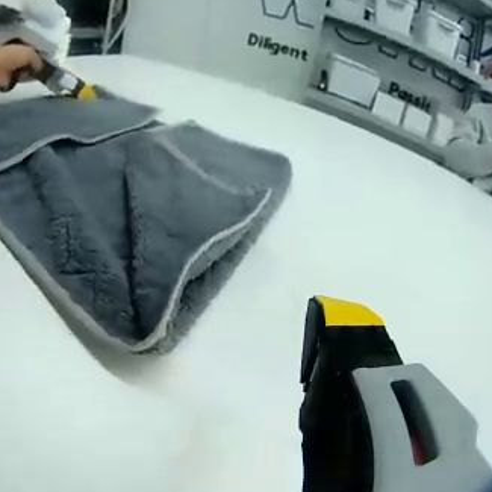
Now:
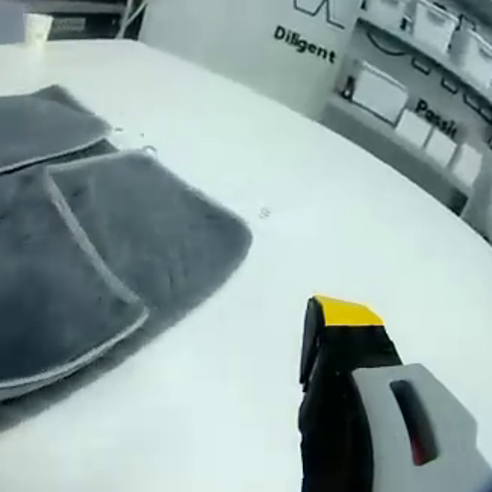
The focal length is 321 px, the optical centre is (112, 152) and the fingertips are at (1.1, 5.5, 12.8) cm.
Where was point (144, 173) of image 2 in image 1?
[202, 135]
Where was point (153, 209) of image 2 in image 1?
[220, 153]
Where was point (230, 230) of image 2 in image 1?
[277, 161]
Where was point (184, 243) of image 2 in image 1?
[251, 170]
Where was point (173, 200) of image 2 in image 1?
[230, 150]
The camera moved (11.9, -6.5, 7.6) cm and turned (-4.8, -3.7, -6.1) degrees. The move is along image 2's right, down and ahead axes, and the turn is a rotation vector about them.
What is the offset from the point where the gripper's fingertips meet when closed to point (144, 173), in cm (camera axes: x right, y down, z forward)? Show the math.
Match in image 1: (202, 135)
Lens distortion: small
With the camera's turn undone = (202, 135) rotated by (4.8, 3.7, 6.1) degrees = (228, 118)
Disparity in x = 228 - 144 = 84 px
Pixels from centre = 228 - 112 = 116 px
Depth = (focal length × move right - pixels from centre × move ahead) / disparity = (321 × 11.9 - 116 × 7.6) / 84 = (3819.9 - 881.6) / 84 = 2938.3 / 84 = 35.0 cm
Right of the camera = (x - centre x) × depth / focal length = (144 - 112) × 35.0 / 321 = 3.5 cm
Down from the camera = (y - centre y) × depth / focal length = (173 - 152) × 35.0 / 321 = 2.3 cm
Offset = (right, down, depth) - fingertips = (3.5, 2.3, 35.0) - (1.1, 5.5, 12.8) = (2.4, -3.2, 22.2) cm
Would closing now pinch that exact spot? no
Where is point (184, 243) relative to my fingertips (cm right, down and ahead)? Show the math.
Match in image 1: (251, 170)
Lens distortion: too large to triangulate
Depth by eye ≈ 26.1 cm
Right of the camera ≈ 6.1 cm
Down from the camera ≈ 7.8 cm
Offset = (right, down, depth) - fingertips = (6.1, 7.8, 26.1) - (1.1, 5.5, 12.8) = (5.0, 2.3, 13.3) cm
Would closing now pinch that exact spot? no
